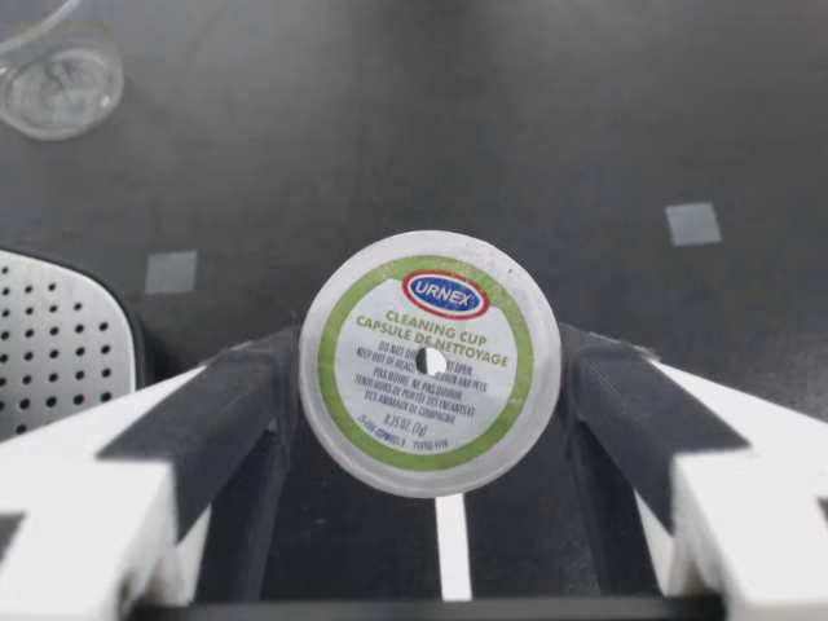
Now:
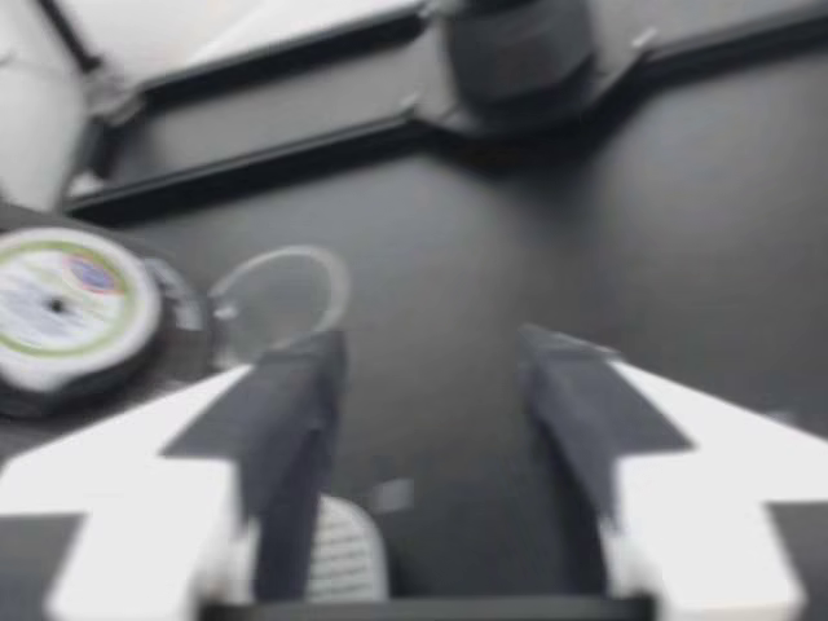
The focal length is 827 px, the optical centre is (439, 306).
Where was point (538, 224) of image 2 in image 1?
out of view
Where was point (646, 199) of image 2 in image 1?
out of view
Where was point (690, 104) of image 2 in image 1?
out of view
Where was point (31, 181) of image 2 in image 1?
out of view
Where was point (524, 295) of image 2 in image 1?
[386, 22]
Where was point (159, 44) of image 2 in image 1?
out of view
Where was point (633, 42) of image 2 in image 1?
out of view
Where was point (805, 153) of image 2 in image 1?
out of view
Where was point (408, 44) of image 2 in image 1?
out of view
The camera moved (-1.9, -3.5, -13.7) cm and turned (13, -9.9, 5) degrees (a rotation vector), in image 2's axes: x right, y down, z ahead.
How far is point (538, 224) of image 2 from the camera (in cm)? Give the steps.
Match in image 1: out of view, so can't triangulate
Depth ~ 57.1 cm
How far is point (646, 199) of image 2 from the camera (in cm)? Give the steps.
Match in image 1: out of view, so can't triangulate
Depth ~ 55.7 cm
